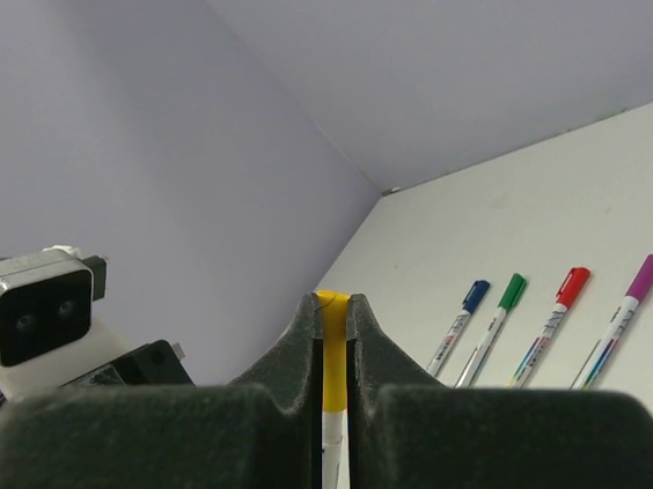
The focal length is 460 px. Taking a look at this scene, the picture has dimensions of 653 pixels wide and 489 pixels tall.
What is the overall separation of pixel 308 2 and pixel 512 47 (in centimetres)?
32.9

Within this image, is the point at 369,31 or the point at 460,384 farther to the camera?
the point at 369,31

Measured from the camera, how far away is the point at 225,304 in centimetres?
82.1

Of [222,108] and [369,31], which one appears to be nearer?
[369,31]

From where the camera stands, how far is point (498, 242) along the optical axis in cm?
52.6

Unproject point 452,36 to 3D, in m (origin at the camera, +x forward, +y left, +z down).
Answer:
(0.624, -0.173, -0.287)

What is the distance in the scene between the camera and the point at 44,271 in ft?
0.662

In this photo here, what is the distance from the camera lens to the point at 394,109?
2.590ft

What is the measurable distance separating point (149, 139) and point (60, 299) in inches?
25.30

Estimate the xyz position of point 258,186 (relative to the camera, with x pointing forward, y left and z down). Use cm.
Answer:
(87.2, 12.8, -10.9)

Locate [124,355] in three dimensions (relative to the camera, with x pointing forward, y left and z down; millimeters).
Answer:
(219, 97, 53)

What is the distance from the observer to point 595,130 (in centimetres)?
54.5

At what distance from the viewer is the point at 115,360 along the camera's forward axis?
218mm

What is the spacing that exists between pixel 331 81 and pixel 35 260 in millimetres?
703

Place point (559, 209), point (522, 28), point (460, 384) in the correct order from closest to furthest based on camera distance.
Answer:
point (460, 384), point (559, 209), point (522, 28)

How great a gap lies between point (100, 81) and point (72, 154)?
0.133 meters

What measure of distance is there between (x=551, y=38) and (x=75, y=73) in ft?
2.322

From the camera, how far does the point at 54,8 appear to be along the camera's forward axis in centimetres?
74.1

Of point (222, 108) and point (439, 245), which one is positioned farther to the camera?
point (222, 108)

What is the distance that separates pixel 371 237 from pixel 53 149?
1.776ft

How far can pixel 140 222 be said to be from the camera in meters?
0.769

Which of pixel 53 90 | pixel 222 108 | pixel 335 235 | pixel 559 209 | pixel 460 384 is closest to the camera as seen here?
pixel 460 384

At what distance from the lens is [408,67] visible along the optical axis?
70.5cm
